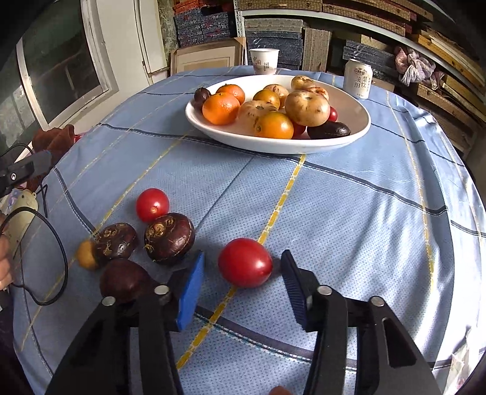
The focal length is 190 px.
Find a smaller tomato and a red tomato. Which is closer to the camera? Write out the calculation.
Smaller tomato: pixel (151, 204), depth ≈ 13.6 cm
Red tomato: pixel (244, 262), depth ≈ 10.3 cm
Compare the depths: 10.3 < 13.6
Closer to the camera: red tomato
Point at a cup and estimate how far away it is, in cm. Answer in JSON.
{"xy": [264, 60], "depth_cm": 33.9}
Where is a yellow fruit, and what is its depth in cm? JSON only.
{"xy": [86, 254], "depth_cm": 11.3}
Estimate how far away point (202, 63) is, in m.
1.053
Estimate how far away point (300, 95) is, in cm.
15.0
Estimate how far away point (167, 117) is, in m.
0.285
